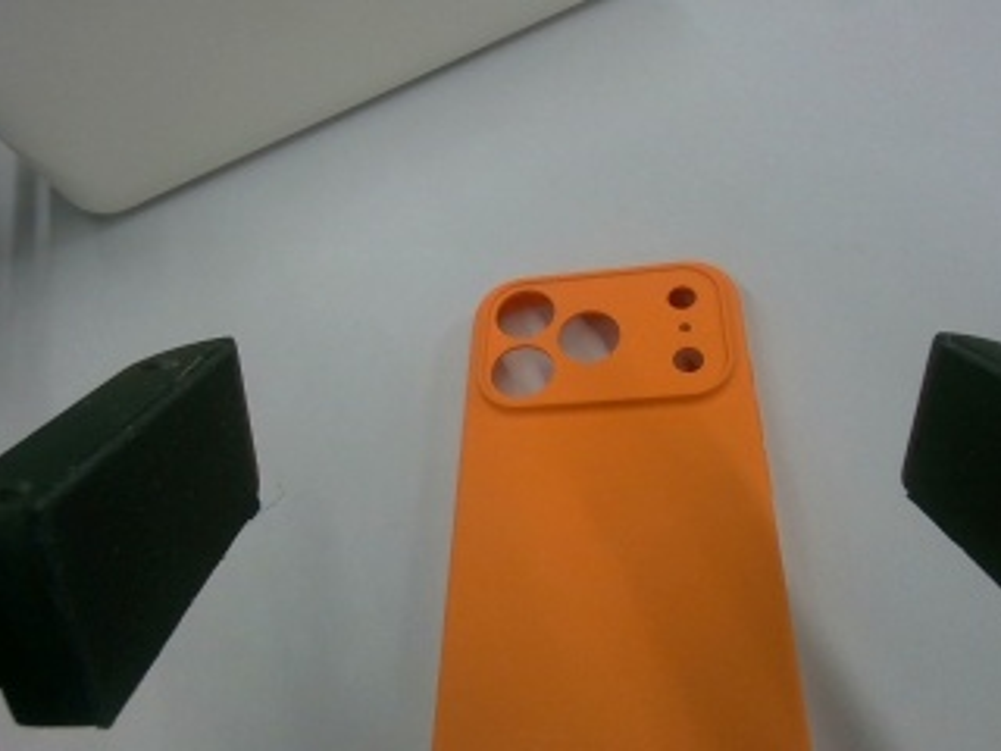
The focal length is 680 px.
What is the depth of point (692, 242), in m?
0.211
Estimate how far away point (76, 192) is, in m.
0.256
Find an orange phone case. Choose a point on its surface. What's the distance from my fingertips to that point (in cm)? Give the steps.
Where the fingertips would meet: pixel (583, 427), depth ≈ 11.2 cm
Orange phone case: pixel (620, 636), depth ≈ 14.2 cm
Ahead = object depth - fingertip depth = 14.2 - 11.2 = 3.0 cm
Right of the fingertips ≈ 1.0 cm
Down from the fingertips ≈ 4.6 cm
Total distance = √(ahead² + right² + down²) = √(3.0² + 1.0² + 4.6²) = 5.6 cm
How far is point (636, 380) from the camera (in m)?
0.173
